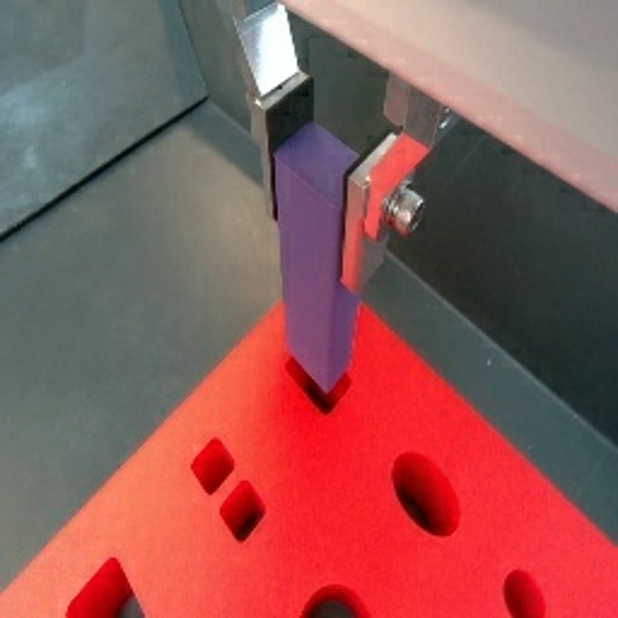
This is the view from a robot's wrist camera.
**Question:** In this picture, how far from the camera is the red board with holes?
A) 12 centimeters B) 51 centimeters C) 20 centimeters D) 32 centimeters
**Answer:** C

